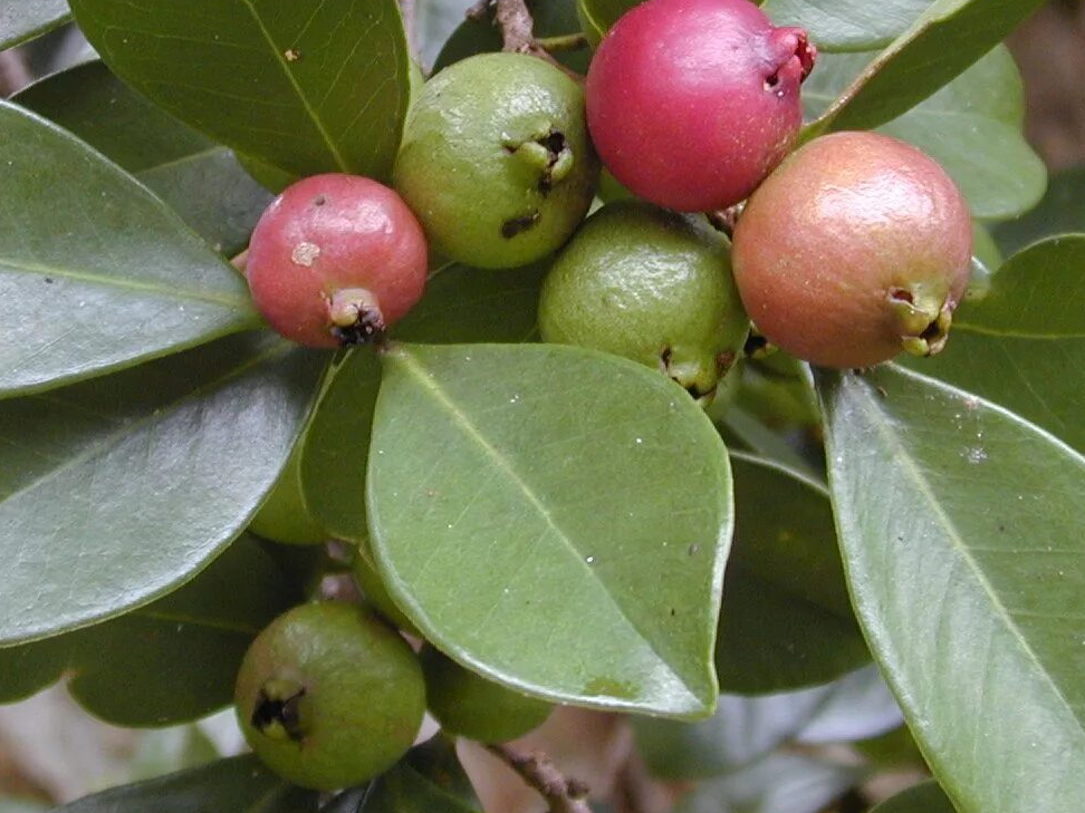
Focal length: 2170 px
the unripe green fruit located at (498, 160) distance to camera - 22 cm.
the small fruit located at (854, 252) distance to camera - 21 cm.
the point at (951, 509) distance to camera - 22 cm.
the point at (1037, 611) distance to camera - 21 cm.
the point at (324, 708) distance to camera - 24 cm.
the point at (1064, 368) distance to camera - 23 cm.
